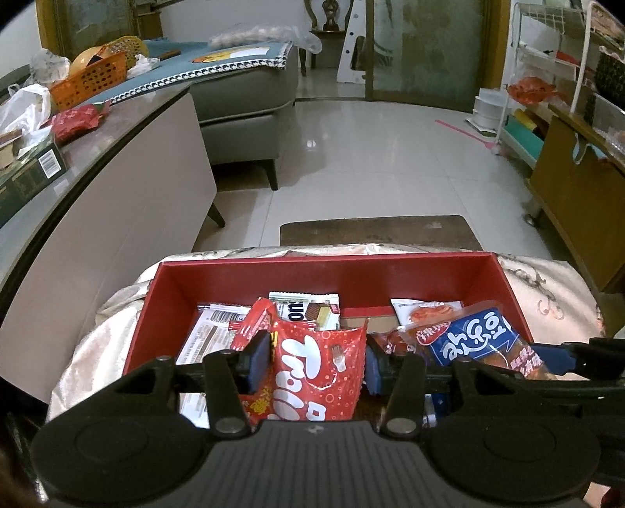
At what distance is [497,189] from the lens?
866 mm

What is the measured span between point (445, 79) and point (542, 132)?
88.3cm

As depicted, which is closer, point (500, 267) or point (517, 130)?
point (500, 267)

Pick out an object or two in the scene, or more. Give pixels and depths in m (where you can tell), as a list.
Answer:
- white wafer packet (309, 311): 0.224 m
- orange basket (90, 84)
- grey sofa (242, 106): 0.612 m
- red packet (76, 121)
- red box (352, 274): 0.229 m
- wooden cabinet (574, 188)

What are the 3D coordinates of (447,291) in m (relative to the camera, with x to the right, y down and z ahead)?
(0.121, 0.018, 0.246)

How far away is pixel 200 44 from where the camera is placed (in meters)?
1.06

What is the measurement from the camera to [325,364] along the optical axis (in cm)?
13.5

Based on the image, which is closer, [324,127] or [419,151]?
[419,151]

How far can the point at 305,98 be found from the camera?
150.2 cm

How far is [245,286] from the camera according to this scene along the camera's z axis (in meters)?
0.24

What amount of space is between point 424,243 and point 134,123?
446mm

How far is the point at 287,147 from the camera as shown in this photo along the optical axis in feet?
3.49

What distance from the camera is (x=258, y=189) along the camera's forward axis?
87.3 cm

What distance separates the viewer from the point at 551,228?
2.375ft

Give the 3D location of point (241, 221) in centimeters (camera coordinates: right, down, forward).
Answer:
(-20.4, -14.0, 78.1)

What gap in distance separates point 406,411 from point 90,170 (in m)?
0.38

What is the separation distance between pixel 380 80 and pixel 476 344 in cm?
173.3
